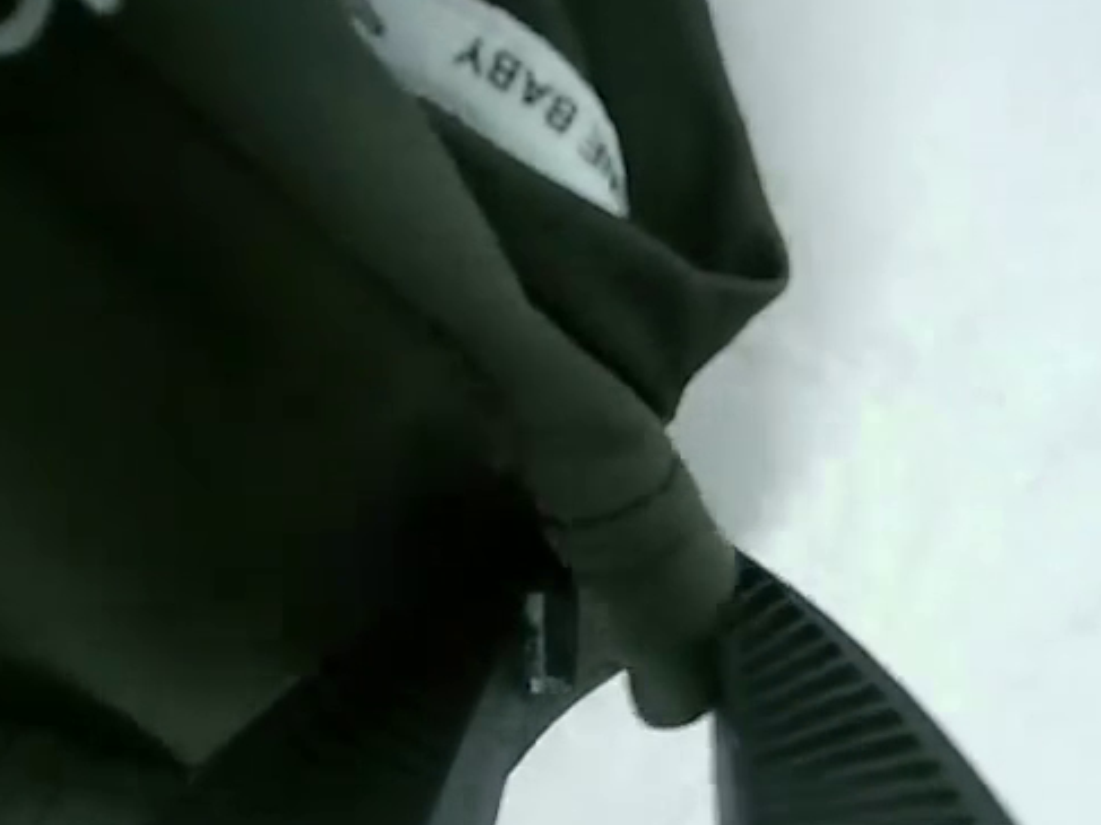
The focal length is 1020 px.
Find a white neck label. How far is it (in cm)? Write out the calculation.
Position in the image: (493, 84)
Opposite edges: (467, 127), (529, 30)
Size in the image = sqrt((529 - 467)^2 + (127 - 30)^2) = 115 px
Physical size ≈ 1.0 cm
Distance from the camera = focal length * physical size / size in the image = 1020 * 1.0 / 115 = 8.9 cm
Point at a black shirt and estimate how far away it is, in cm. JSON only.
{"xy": [224, 376], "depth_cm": 11.2}
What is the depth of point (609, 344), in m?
0.10
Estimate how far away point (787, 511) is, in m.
0.12
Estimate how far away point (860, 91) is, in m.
0.09
